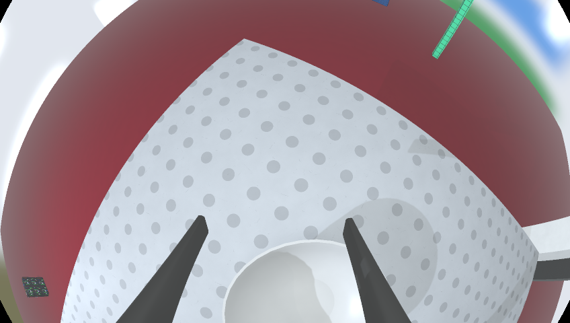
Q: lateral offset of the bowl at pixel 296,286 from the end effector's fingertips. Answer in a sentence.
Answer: The TCP must translate sideways to align with the bowl, by 0.022 metres right.
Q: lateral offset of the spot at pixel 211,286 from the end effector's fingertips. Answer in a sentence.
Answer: The TCP must translate sideways to align with the spot at pixel 211,286, by 0.100 metres left.
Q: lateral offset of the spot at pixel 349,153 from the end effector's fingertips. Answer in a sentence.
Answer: The TCP must translate sideways to align with the spot at pixel 349,153, by 0.106 metres right.
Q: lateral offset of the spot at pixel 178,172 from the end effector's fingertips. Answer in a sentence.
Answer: The TCP must translate sideways to align with the spot at pixel 178,172, by 0.172 metres left.
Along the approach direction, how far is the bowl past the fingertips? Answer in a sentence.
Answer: The gripper's remaining advance to be level with the bowl is 0.049 metres.
